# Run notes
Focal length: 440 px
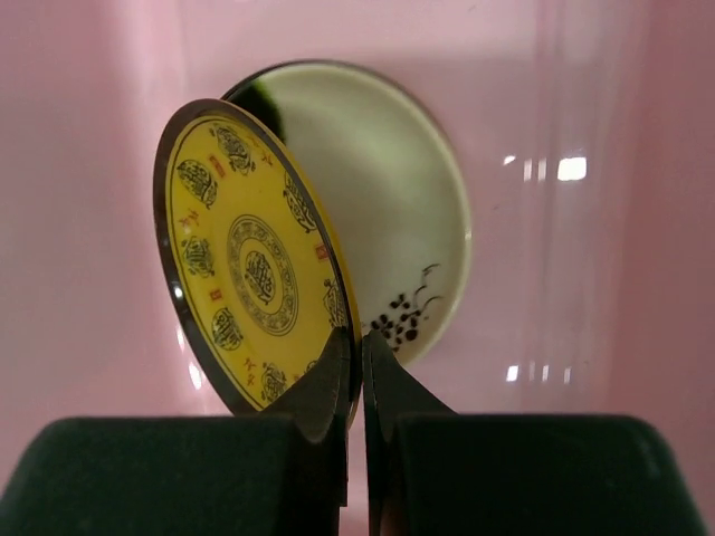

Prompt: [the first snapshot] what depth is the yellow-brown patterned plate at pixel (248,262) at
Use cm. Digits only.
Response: 18.8

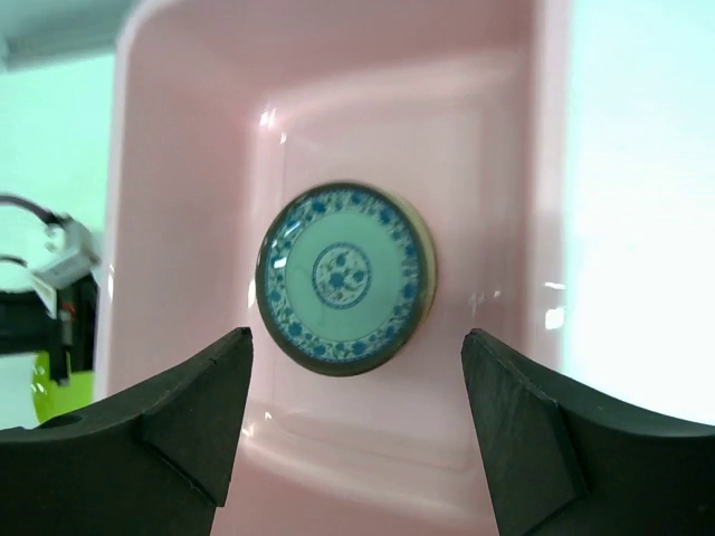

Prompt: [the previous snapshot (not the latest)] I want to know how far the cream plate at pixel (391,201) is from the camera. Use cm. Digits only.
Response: 22.1

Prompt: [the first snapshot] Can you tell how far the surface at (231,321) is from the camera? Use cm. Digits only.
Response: 20.7

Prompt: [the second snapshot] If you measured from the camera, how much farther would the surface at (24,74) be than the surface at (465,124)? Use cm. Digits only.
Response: 24.6

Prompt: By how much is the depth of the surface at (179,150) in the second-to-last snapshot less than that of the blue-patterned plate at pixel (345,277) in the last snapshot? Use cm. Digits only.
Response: 16.7

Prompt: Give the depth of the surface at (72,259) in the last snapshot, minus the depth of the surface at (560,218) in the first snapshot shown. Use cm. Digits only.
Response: 15.0

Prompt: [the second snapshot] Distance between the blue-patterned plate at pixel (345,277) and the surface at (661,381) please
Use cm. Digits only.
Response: 23.9

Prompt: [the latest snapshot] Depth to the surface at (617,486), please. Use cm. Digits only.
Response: 6.1

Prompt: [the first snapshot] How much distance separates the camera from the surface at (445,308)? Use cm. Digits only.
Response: 22.7

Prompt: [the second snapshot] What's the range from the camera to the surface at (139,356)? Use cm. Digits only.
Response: 34.5

